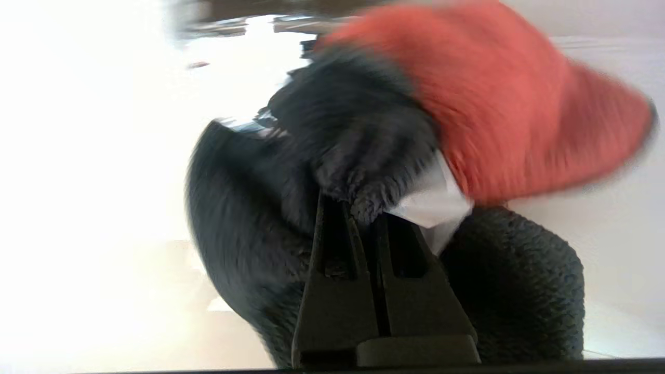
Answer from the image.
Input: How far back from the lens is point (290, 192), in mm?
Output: 124 millimeters
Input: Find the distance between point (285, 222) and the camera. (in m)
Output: 0.126 meters
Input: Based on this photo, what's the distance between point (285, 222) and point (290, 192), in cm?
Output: 1.2 centimeters
